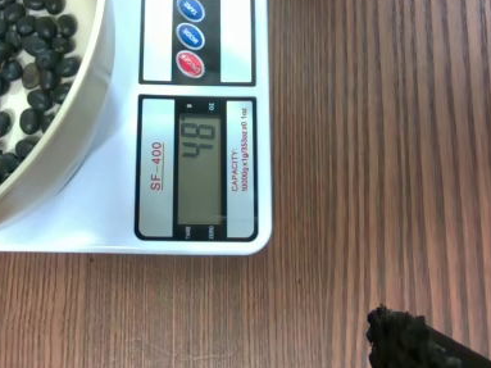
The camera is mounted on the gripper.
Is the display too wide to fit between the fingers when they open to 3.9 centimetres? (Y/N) N.
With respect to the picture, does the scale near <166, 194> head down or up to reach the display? Up.
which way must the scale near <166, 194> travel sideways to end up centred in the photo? Right.
